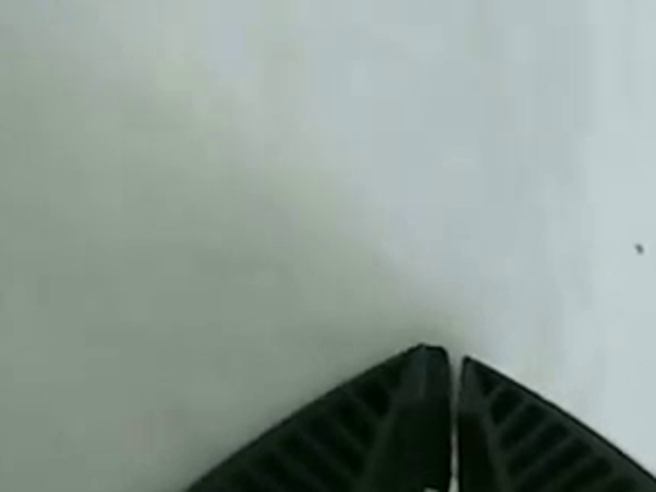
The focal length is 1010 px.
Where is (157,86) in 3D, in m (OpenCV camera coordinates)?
(-0.019, -0.018, 0.119)

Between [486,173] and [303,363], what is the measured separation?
0.03 m

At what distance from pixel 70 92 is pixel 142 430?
4.1 centimetres

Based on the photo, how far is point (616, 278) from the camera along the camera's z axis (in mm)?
122

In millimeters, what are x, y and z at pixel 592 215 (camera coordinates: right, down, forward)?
(32, -4, 121)

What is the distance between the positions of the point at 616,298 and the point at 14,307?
7.2 centimetres

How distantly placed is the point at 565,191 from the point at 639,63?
1.8 centimetres

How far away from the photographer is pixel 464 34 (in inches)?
4.59

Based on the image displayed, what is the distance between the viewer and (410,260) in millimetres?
123

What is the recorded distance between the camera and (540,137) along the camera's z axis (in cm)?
11.9

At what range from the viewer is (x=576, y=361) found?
0.410ft

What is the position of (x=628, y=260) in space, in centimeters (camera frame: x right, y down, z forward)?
(3.7, 0.2, 12.2)

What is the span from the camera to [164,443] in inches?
5.05

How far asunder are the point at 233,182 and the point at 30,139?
2.3 cm

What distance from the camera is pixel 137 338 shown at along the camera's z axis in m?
0.12

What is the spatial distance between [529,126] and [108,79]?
48 millimetres

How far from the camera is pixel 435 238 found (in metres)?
0.12

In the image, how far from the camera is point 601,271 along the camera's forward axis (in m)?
0.12
